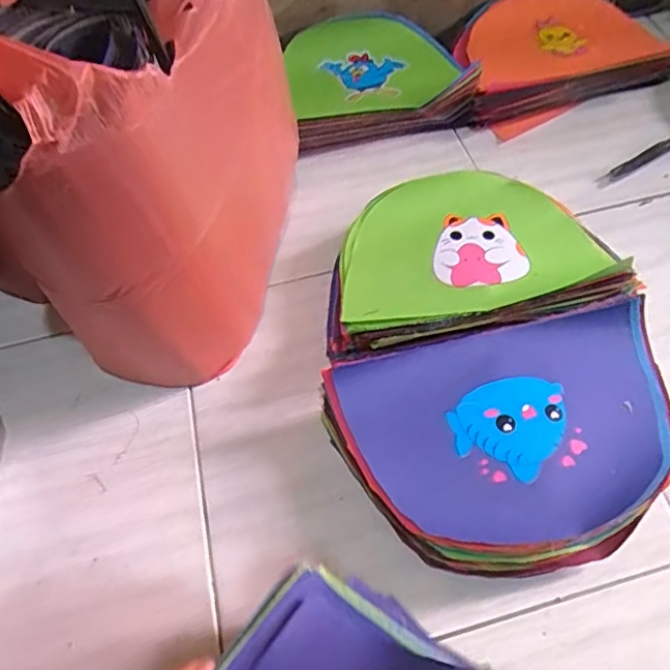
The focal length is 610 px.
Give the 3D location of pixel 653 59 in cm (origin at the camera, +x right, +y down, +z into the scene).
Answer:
(43.6, -37.7, 80.9)

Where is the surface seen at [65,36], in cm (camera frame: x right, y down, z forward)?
(-18.5, -20.5, 43.1)

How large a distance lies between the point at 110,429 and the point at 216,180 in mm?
291

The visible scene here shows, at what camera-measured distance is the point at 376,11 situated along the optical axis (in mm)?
854

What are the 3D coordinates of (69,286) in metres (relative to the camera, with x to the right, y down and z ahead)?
(-0.192, -0.035, 0.454)

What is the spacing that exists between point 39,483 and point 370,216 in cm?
42.9

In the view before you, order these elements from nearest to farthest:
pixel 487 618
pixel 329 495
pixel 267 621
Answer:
pixel 267 621 → pixel 487 618 → pixel 329 495

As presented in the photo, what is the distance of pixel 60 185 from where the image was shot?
36.0cm

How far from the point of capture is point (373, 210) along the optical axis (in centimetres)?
68.3

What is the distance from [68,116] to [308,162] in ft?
1.69

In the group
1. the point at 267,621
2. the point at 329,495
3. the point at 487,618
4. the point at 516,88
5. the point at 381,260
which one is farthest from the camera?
the point at 516,88

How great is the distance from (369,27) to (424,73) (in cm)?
11.0

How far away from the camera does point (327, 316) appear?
67.1 cm

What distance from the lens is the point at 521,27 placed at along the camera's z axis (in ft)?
2.90

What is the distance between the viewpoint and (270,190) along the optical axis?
0.58m

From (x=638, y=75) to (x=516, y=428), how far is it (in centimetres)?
59.5

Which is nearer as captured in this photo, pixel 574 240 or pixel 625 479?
pixel 625 479

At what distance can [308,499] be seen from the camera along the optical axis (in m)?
0.56

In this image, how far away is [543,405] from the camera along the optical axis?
0.54 metres

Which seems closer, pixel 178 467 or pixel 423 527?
pixel 423 527

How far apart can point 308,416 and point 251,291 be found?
5.35 inches

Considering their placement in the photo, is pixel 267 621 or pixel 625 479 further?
pixel 625 479

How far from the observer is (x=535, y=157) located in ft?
2.62
